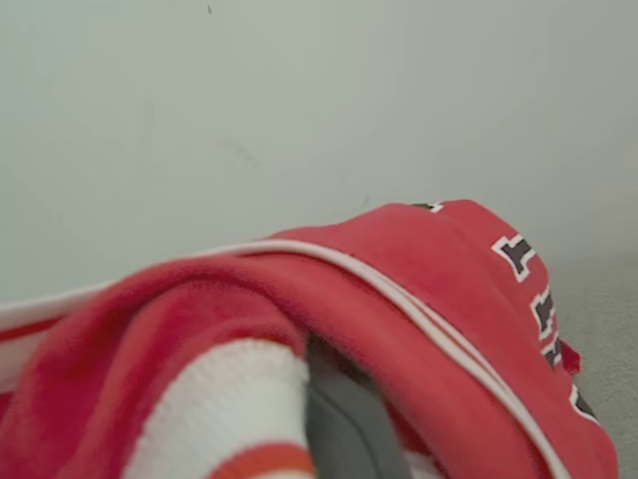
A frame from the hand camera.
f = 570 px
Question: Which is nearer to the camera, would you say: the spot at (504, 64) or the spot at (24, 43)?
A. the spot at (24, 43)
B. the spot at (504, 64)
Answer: A. the spot at (24, 43)

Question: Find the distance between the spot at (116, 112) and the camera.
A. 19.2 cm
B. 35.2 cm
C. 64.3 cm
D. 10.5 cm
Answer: C. 64.3 cm

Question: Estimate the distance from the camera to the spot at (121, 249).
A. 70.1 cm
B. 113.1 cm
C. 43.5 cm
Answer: A. 70.1 cm

